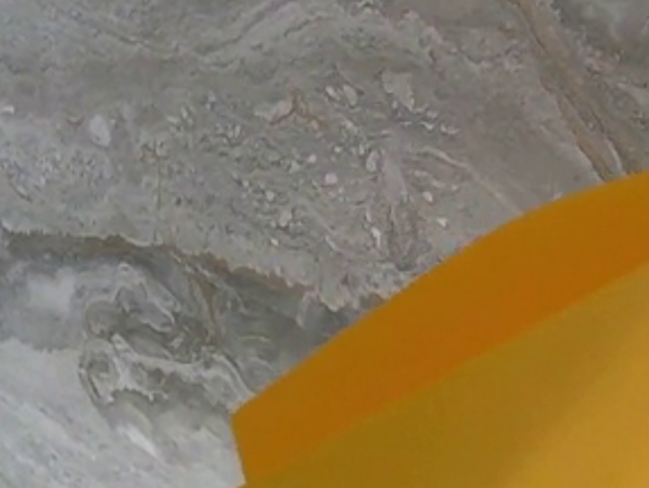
how about the spot at pixel 301,306, is it farther than 180 mm from the camera
True or false?
True.
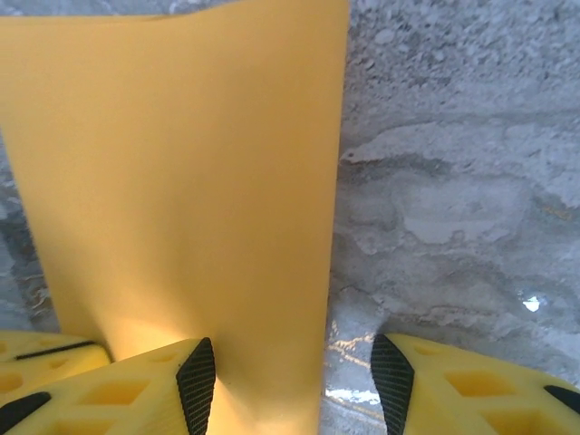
how about the spot at pixel 423,14, is it farther than 50 mm from the camera
True or false?
True.
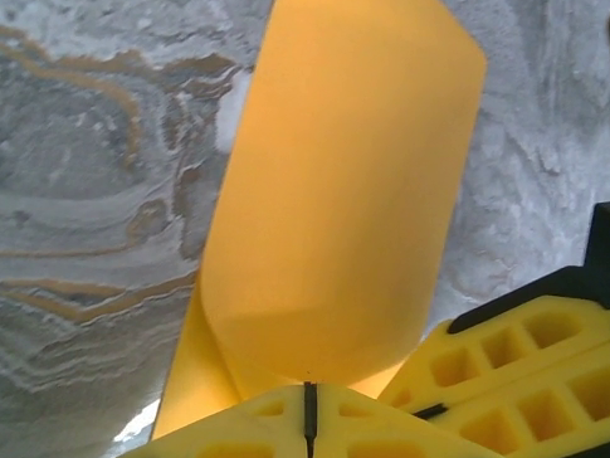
how about the spot at pixel 440,101, is it farther than 300 mm from the camera
True or false?
False.
